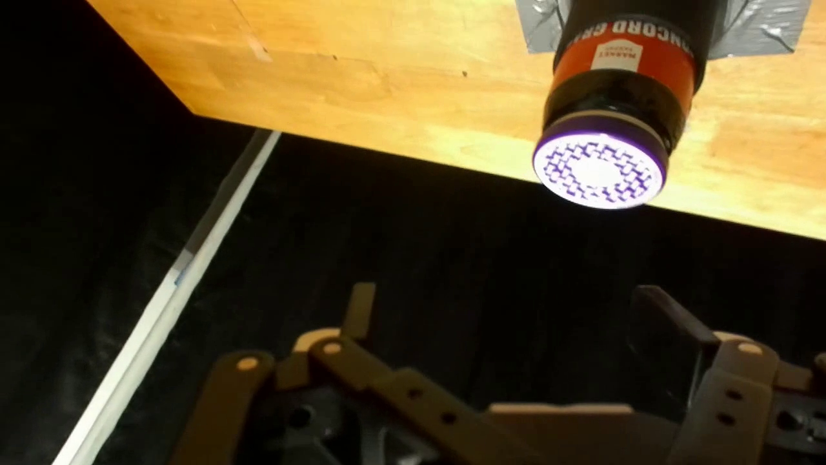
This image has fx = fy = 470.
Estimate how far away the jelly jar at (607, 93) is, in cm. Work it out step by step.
True size ≈ 6.9 cm
Opposite edges: (552, 82), (690, 111)
Size in the image = √((690 − 552)² + (111 − 82)²) = 141 px
Distance = focal length × true size / size in the image = 470 × 6.9 / 141 = 23.0 cm
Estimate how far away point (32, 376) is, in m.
0.737
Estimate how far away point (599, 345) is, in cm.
67.7
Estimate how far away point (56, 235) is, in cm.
73.3
